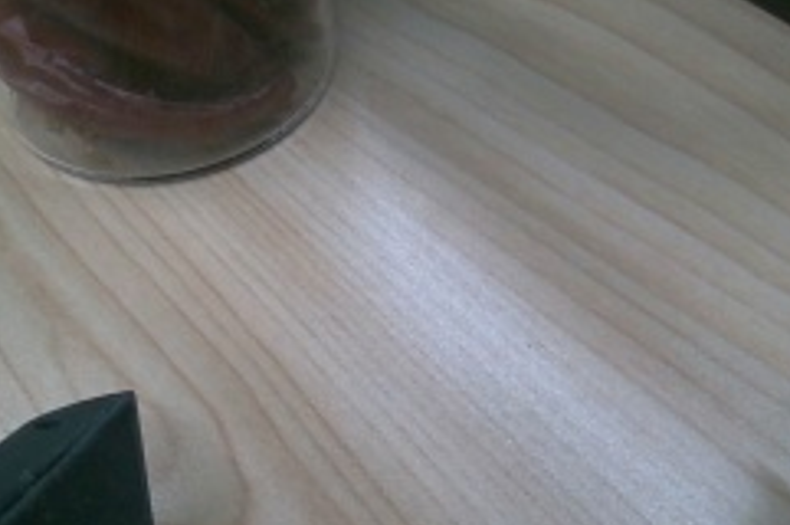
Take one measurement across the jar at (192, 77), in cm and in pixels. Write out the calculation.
Real span ≈ 5.4 cm
Edges: (1, 77), (329, 77)
Span in pixels = 329 − 1 = 328 px
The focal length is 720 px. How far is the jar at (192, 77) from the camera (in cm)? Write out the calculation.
Distance = focal length × real span / span in pixels = 720 × 5.4 / 328 = 11.9 cm
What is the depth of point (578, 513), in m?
0.098
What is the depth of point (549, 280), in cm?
11.5
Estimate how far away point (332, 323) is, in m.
0.112
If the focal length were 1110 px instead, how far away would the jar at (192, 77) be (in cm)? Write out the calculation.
Distance = focal length × real span / span in pixels = 1110 × 5.4 / 328 = 18.3 cm
